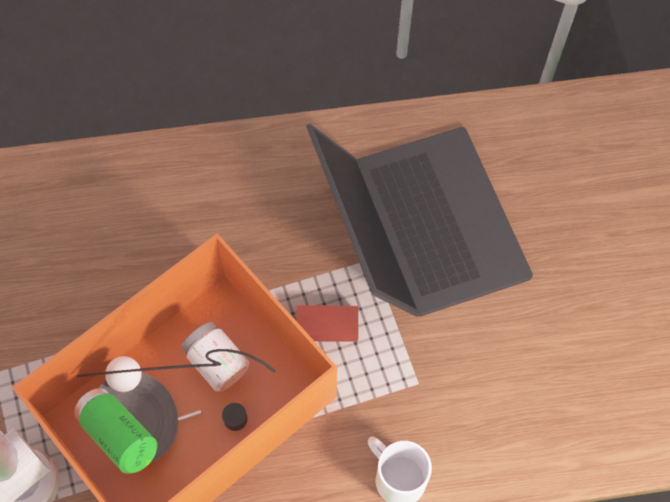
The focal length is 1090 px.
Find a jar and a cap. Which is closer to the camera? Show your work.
Jar: at (115, 431), depth: about 162.3 cm
Cap: at (234, 417), depth: about 178.8 cm
Comparison: 162.3 < 178.8
Answer: jar
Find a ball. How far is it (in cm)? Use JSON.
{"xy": [124, 378], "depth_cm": 172.1}
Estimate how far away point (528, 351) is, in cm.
187.2
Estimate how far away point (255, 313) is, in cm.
189.4
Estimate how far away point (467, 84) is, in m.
2.83
